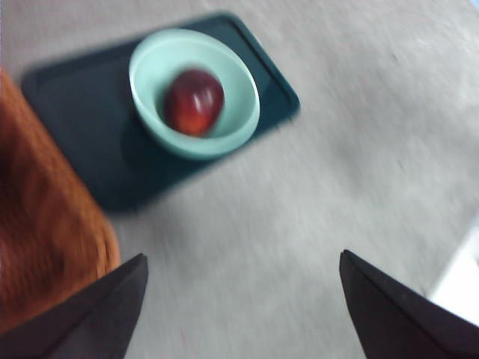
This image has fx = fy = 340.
After a quarter turn to the right, which edge would the dark tray at (78, 96) be closer to, the bottom or top?
Answer: top
In a left-to-right scan of the image, is the dark tray at (78, 96) met after or before the midpoint?
Answer: before
